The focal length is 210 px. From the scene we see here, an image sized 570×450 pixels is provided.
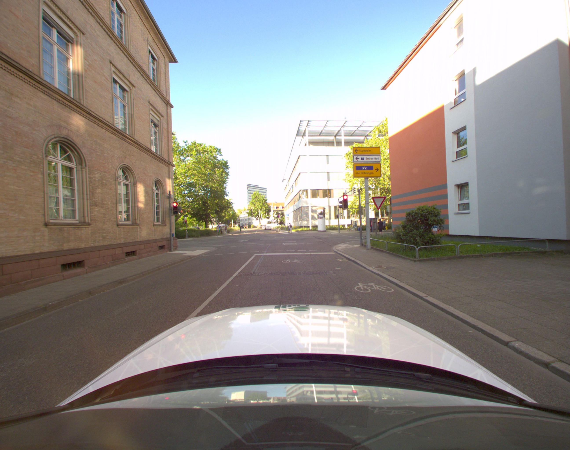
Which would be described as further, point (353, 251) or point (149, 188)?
point (149, 188)

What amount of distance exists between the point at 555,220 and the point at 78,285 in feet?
51.1

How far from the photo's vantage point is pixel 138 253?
10.7m

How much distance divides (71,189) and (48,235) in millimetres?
2108

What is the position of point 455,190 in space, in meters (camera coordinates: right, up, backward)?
(8.89, 1.73, -11.37)

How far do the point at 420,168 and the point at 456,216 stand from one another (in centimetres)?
404

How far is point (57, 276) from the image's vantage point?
6481 millimetres

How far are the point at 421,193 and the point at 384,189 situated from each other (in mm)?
24469

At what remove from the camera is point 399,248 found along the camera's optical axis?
9367mm

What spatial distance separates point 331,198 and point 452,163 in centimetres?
3636

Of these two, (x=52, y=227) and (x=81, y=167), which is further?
(x=81, y=167)

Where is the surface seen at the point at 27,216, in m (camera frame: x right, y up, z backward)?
(-7.18, 0.20, -5.87)

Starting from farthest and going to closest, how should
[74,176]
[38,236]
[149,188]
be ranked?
[149,188]
[74,176]
[38,236]

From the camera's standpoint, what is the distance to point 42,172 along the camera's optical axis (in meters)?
6.31

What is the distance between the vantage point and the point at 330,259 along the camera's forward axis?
370 inches

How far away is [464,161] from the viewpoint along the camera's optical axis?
10714 mm

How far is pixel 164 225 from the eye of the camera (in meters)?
13.7

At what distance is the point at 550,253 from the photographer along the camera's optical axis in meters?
7.39

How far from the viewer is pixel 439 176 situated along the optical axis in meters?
12.3

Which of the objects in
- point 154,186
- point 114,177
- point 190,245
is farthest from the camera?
point 190,245

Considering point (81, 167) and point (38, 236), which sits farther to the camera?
point (81, 167)

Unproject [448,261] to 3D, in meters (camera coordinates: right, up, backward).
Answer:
(5.33, -1.25, -7.14)

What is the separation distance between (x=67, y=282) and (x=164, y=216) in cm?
784
